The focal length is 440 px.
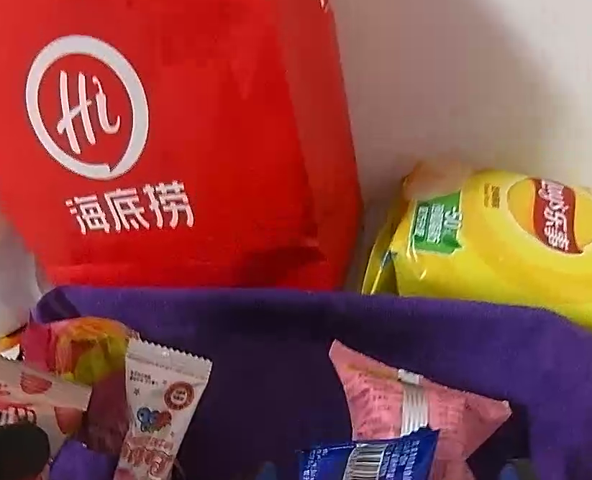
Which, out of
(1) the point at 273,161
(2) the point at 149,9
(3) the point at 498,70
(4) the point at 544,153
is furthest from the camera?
(4) the point at 544,153

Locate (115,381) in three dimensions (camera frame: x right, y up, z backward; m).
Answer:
(-0.088, -0.061, -0.192)

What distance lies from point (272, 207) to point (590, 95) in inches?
8.45

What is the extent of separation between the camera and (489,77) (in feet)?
0.829

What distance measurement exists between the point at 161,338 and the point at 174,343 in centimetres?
1.1

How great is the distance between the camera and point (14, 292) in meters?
0.316

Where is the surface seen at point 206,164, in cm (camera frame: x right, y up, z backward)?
(-4.3, 3.7, -20.8)

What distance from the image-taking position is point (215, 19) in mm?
159

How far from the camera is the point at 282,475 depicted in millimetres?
183

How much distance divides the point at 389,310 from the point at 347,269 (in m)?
0.061

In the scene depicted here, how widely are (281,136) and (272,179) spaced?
0.023 metres

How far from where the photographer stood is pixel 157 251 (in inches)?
10.03

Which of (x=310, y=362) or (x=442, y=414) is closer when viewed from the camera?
(x=442, y=414)

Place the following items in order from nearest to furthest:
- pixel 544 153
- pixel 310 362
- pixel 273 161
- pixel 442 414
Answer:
pixel 442 414 < pixel 273 161 < pixel 310 362 < pixel 544 153

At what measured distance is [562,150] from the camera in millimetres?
265

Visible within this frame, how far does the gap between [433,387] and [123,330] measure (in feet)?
0.496

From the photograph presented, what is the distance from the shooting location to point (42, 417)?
0.143 m

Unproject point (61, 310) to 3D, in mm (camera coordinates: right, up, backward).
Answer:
(-166, -37, -279)

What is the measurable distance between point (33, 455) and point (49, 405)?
0.028 metres

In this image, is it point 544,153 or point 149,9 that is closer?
point 149,9

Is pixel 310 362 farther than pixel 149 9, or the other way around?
pixel 310 362

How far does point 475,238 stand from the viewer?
226 millimetres

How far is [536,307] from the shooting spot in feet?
0.626
